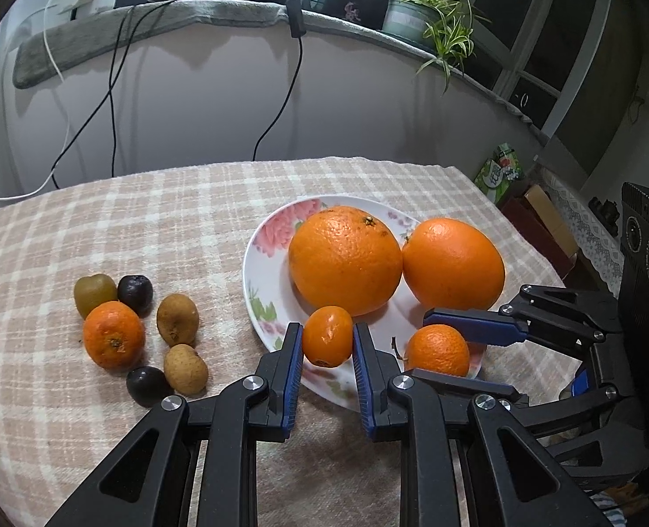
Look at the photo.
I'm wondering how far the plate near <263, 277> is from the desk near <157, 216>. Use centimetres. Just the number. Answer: 12.5
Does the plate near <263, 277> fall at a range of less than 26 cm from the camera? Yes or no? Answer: Yes
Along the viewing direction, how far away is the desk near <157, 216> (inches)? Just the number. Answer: 7.8
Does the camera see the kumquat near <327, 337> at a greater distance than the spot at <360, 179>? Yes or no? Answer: No
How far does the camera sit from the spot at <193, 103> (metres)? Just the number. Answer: 0.324
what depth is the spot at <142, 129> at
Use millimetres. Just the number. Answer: 311
